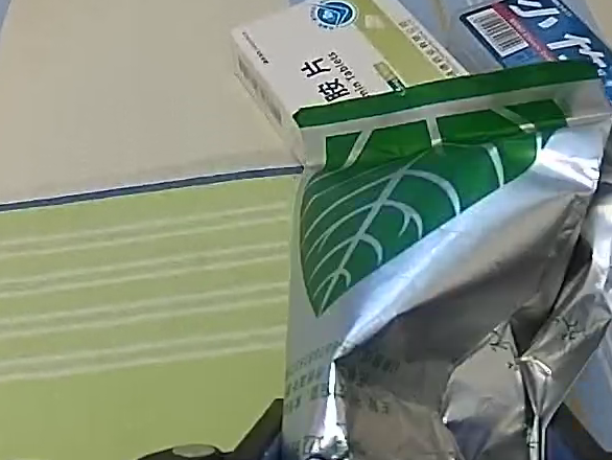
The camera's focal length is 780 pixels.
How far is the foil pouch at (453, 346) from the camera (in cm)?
14.4
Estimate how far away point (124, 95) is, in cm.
31.7
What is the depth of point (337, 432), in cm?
11.7
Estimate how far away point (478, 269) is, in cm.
13.5
